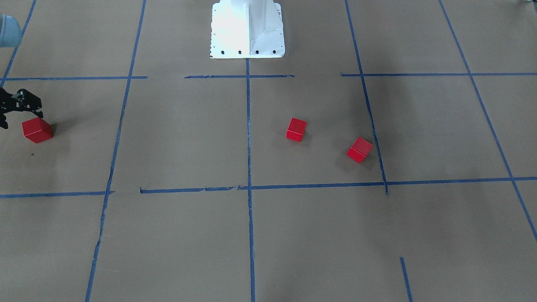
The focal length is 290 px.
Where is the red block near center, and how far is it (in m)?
(296, 130), 0.863 m
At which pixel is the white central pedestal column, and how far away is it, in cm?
(240, 28), 99.6 cm
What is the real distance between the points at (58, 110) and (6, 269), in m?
0.469
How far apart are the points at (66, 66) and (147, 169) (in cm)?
49.6
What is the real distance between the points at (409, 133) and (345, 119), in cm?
20.8
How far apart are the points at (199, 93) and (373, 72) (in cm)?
60.9
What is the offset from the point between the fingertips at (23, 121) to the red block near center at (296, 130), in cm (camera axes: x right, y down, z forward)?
76.2, 2.1, 6.0
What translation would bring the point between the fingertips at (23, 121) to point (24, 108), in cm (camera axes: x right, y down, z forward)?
4.8, -2.5, -5.4
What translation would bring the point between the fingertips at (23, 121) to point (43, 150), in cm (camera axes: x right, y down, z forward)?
1.4, 8.1, 5.3
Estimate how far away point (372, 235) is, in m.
0.795
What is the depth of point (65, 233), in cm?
76.5
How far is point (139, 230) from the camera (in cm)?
77.8
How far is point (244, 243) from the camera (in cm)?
77.3
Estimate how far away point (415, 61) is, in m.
1.061
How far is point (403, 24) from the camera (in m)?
1.129
